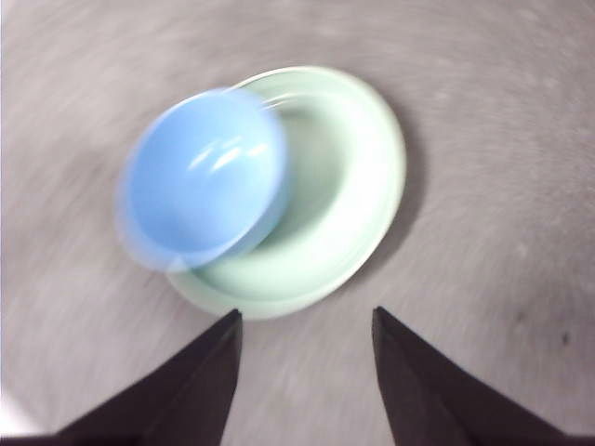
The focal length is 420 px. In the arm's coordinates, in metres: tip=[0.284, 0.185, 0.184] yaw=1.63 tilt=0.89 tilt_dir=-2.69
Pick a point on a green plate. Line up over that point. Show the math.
Green plate: pixel (341, 129)
Spot straight below the gripper: (415, 371)
Gap right in the image ~ -0.037 m
Gap up in the image ~ 0.181 m
Image right, in the arm's axes = (cos(yaw), sin(yaw)) = (cos(1.63), sin(1.63)) = (-0.059, 0.998)
Image up, in the arm's axes = (-sin(yaw), cos(yaw)) = (-0.998, -0.059)
Move = gap right * image right + gap up * image up = -0.037 * (-0.059, 0.998) + 0.181 * (-0.998, -0.059) = (-0.178, -0.048) m
Target = tip + move = (0.284, 0.185) + (-0.178, -0.048) = (0.106, 0.137) m
Length of the move = sqrt((-0.178)**2 + (-0.048)**2) = 0.184 m
Lined up already (within 0.02 m)? 0.184 >= 0.02, so no
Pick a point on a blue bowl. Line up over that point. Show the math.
Blue bowl: pixel (203, 194)
Spot straight below the gripper: (415, 371)
Gap right in the image ~ -0.156 m
Gap up in the image ~ 0.140 m
Image right, in the arm's axes = (cos(yaw), sin(yaw)) = (cos(1.63), sin(1.63)) = (-0.059, 0.998)
Image up, in the arm's axes = (-sin(yaw), cos(yaw)) = (-0.998, -0.059)
Move = gap right * image right + gap up * image up = -0.156 * (-0.059, 0.998) + 0.140 * (-0.998, -0.059) = (-0.131, -0.164) m
Target = tip + move = (0.284, 0.185) + (-0.131, -0.164) = (0.153, 0.021) m
Length of the move = sqrt((-0.131)**2 + (-0.164)**2) = 0.210 m
Lined up already (within 0.02 m)? 0.210 >= 0.02, so no
